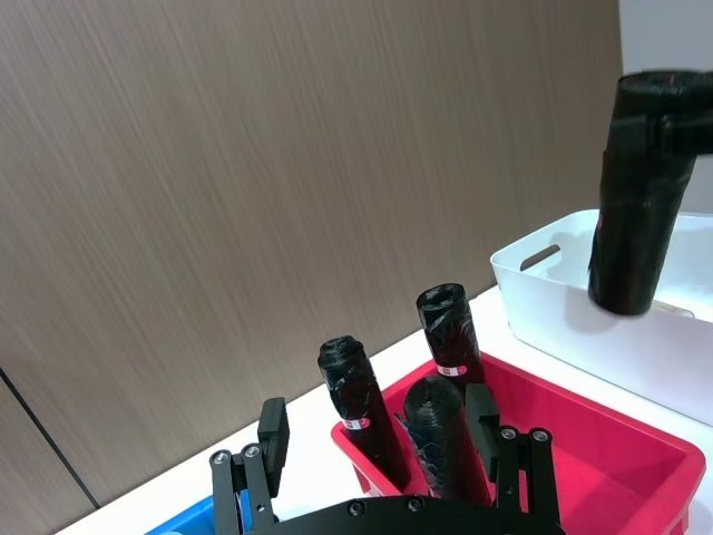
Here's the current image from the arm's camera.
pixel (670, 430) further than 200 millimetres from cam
Yep

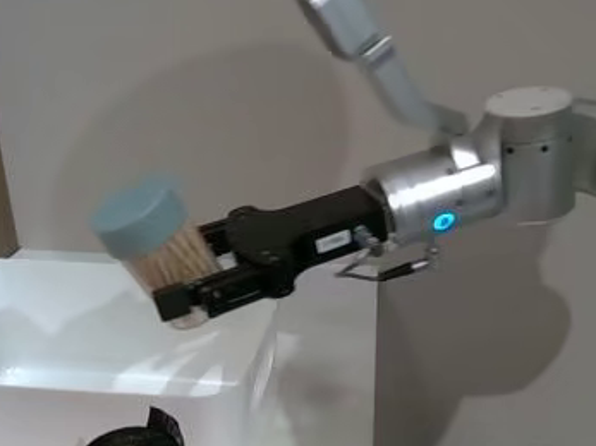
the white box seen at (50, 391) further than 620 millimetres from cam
Nope

